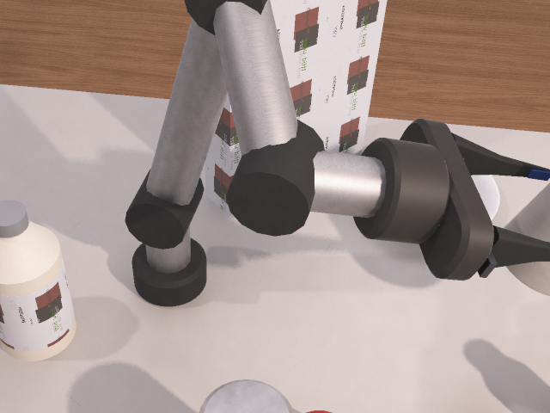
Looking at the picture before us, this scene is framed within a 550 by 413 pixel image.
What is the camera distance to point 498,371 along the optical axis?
0.690m

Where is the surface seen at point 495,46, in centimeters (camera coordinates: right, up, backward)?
(80.4, 58.2, -274.7)

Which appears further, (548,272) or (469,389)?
(469,389)

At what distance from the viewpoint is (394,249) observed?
796 mm

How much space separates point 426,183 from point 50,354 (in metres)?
0.379

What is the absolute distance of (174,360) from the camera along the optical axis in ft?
2.235

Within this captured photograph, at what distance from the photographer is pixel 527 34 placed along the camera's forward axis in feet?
9.257

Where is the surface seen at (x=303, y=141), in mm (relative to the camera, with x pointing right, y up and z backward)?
(19, 42, -491)

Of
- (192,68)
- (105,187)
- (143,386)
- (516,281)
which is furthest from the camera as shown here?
(105,187)

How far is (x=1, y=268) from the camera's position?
23.59 inches

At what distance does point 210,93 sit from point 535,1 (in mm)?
2790

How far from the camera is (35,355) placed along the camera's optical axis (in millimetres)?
668

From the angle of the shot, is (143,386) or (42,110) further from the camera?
(42,110)

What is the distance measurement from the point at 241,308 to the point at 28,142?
35.5cm

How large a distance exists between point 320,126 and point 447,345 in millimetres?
273

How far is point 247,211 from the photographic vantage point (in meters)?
0.487

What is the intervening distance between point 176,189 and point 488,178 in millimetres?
396

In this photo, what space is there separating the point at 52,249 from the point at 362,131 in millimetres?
408

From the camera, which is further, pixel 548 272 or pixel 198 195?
pixel 198 195

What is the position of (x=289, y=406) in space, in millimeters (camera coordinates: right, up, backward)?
(10, -137, -515)

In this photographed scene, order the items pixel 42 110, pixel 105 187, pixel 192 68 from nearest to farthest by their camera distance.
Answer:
pixel 192 68 < pixel 105 187 < pixel 42 110

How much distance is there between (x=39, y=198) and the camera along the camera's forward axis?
82.6cm

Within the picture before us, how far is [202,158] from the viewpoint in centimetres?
61.9
